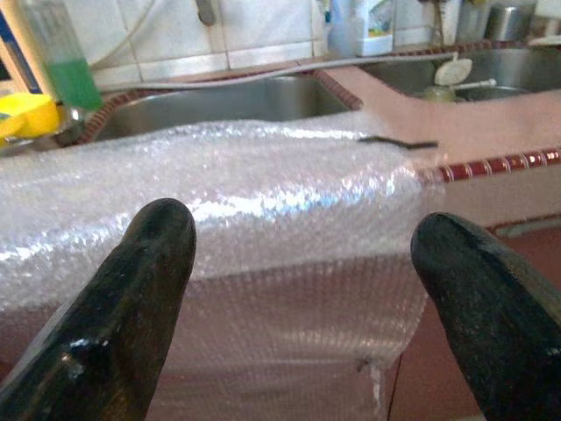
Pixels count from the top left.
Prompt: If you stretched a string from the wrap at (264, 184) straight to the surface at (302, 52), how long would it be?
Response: The distance is about 58.1 cm.

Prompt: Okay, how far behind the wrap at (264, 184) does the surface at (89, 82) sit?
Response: 28.1 cm behind.

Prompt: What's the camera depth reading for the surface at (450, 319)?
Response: Depth: 8.4 cm.

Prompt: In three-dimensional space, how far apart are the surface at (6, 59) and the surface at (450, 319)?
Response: Roughly 71.4 cm.

